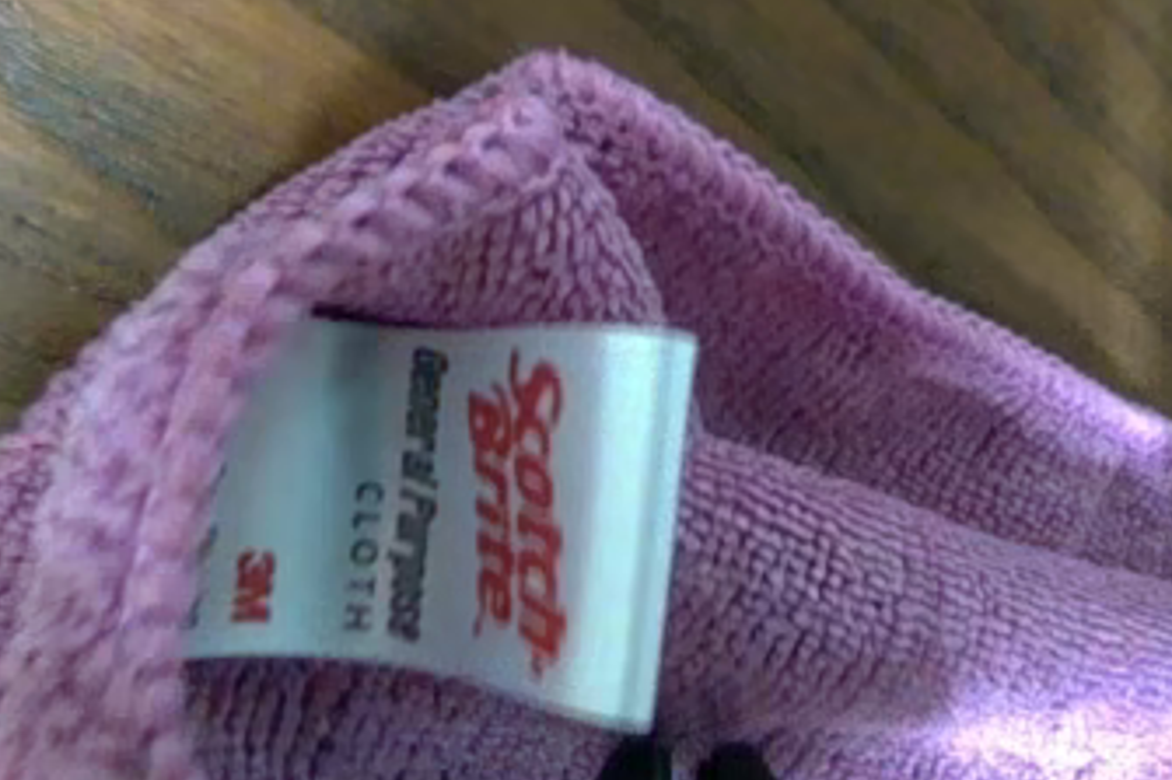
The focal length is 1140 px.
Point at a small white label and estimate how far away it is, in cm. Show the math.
Pixel: (453, 463)
Endpoints: (421, 669), (476, 334)
Span in the image = √((476 − 421)² + (669 − 334)²) = 339 px
Physical span ≈ 2.5 cm
Distance = focal length × physical span / span in the image = 1140 × 2.5 / 339 = 8.4 cm
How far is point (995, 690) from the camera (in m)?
0.113
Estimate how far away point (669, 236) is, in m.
0.096
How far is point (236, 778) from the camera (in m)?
0.089
